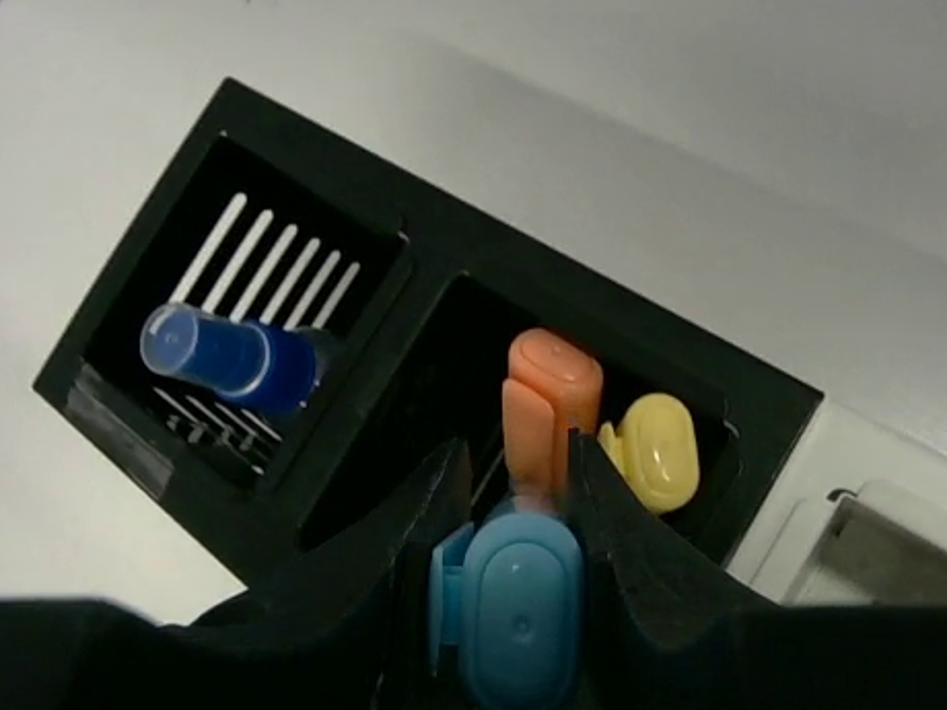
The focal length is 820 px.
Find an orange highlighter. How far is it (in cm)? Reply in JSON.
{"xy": [554, 381], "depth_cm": 18.2}
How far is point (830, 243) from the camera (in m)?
0.30
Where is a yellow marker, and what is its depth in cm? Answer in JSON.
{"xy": [651, 445], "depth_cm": 16.2}
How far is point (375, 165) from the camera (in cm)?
20.9
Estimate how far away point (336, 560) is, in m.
0.09
